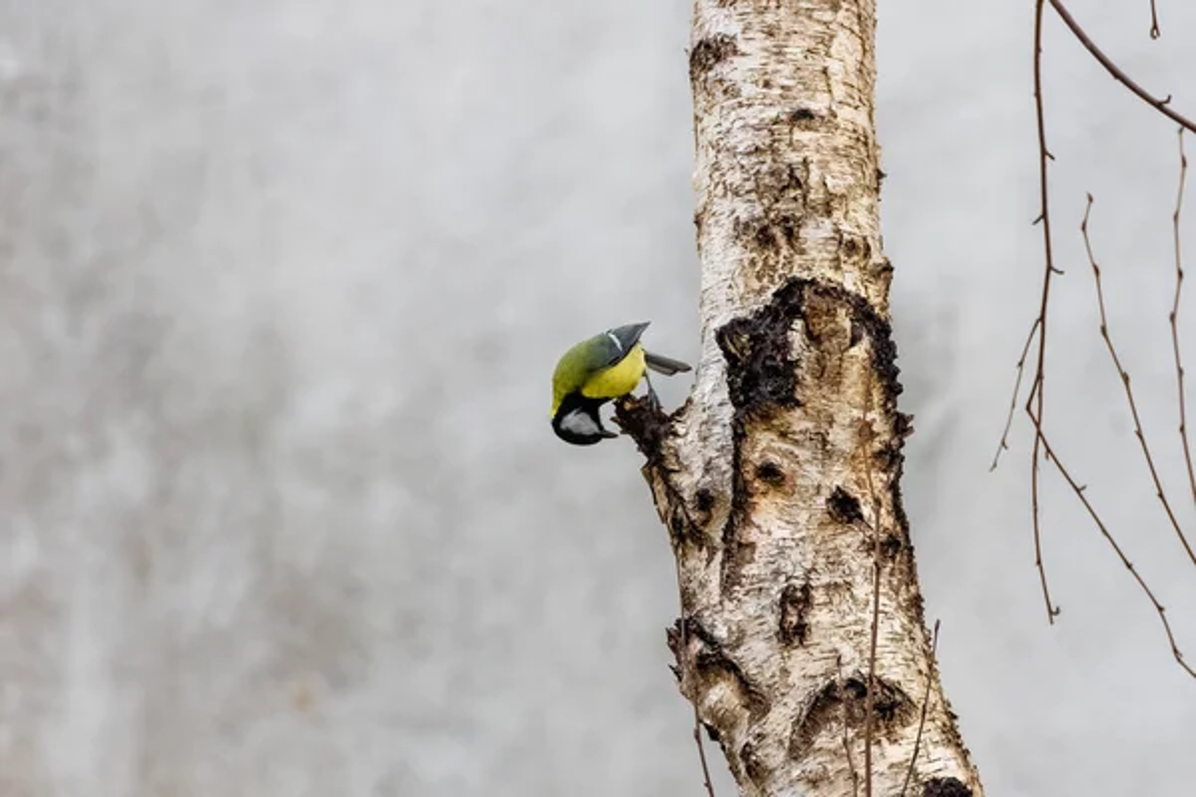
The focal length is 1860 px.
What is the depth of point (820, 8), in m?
0.76
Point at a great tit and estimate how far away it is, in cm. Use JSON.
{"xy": [600, 381], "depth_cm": 128.3}
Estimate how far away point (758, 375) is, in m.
0.69
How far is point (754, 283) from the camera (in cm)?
71.3
